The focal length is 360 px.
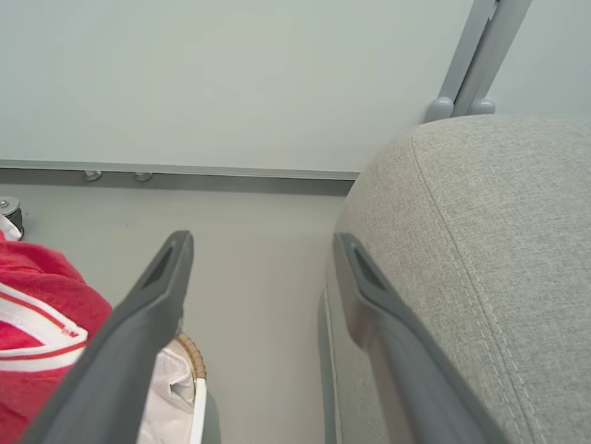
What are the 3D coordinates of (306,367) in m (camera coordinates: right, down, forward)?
(0.014, 0.205, 0.507)

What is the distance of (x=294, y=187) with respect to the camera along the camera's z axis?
786 mm

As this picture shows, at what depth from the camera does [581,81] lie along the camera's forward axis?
60.2 cm

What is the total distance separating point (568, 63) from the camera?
0.580 m

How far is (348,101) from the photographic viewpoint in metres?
0.606

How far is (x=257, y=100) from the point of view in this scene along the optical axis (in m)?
0.593

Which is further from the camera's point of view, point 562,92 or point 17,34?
point 562,92

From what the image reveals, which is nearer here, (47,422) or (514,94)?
(47,422)

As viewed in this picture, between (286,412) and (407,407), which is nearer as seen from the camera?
(407,407)

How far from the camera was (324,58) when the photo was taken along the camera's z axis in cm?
55.3

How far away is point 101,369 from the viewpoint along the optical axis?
6.4 cm

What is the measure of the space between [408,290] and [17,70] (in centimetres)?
66.8

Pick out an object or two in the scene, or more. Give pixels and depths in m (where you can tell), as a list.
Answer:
- seat (546,243): 0.227 m
- white liner (164,408)

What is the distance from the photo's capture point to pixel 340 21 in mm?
517

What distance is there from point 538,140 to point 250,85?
1.357 ft

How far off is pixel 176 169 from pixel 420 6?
494mm

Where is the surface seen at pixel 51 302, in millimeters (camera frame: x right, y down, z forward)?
(-168, 56, 225)

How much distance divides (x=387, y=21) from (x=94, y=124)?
51.8cm
